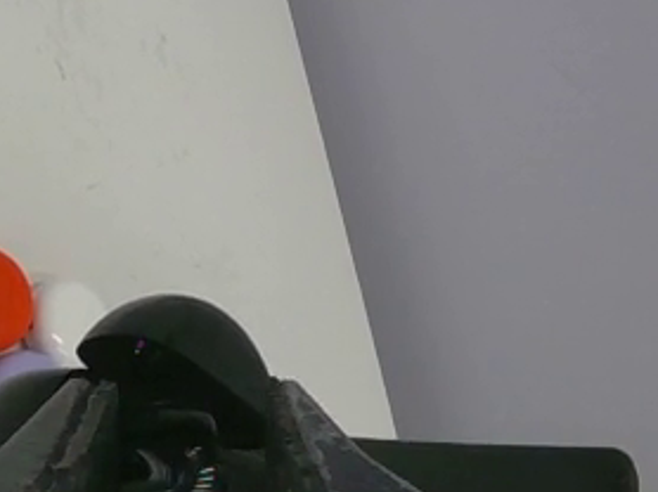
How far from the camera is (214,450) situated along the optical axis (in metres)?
0.163

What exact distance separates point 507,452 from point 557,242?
1.711 ft

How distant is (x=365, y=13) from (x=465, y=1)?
3.32 inches

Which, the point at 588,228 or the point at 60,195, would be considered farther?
the point at 588,228

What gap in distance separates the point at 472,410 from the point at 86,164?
378 mm

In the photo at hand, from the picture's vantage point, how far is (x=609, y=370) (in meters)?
0.688

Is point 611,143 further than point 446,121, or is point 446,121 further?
point 446,121

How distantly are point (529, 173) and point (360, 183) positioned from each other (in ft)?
0.446

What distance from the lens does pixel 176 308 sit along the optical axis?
15.5 cm

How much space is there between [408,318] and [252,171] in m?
0.194

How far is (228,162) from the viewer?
2.043 feet

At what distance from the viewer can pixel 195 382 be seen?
15.5cm

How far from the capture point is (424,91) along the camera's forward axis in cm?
76.1

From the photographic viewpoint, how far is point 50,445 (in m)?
0.108

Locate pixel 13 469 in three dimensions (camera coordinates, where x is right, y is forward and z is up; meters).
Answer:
(-0.035, 0.098, -0.025)

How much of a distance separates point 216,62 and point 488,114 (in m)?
0.218

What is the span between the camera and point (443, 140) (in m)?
0.752

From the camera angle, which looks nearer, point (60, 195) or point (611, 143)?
point (60, 195)

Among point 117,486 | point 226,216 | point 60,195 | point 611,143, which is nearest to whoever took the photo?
point 117,486

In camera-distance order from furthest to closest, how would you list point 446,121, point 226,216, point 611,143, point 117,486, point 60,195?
1. point 446,121
2. point 611,143
3. point 226,216
4. point 60,195
5. point 117,486

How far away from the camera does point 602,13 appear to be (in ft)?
2.303

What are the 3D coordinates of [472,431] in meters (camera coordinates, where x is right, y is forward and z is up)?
(0.107, 0.732, -0.144)

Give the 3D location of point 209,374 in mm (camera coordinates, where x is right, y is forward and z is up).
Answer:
(-20, 154, -22)
